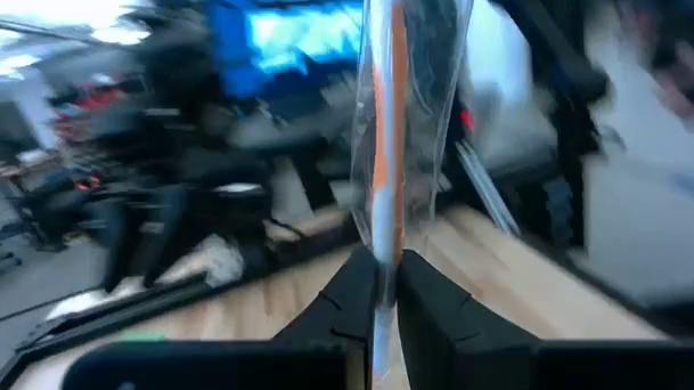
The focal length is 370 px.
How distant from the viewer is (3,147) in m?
3.775

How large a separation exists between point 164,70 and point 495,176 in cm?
56.2

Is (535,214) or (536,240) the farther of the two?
(535,214)

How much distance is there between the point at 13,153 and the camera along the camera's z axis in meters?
3.807

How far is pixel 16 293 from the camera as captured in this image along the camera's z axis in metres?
2.951

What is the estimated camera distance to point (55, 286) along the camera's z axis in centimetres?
287.7

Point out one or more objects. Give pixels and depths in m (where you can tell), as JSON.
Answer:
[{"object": "wrapper", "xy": [381, 256], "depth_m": 0.100}, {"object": "toothbrush", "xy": [383, 127]}]

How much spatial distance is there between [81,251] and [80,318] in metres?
3.561

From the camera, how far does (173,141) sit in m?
0.295

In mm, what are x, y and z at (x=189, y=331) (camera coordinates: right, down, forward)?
(-221, 192, 516)

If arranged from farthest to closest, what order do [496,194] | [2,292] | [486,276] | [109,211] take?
1. [2,292]
2. [496,194]
3. [486,276]
4. [109,211]

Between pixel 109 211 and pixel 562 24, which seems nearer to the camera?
pixel 109 211

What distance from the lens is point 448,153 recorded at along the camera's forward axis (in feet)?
2.014

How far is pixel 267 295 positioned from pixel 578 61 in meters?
0.631

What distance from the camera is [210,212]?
0.290 metres

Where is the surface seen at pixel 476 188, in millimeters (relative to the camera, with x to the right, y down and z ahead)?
(206, -10, 582)

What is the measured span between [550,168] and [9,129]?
16.289 ft

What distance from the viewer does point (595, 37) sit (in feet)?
1.997
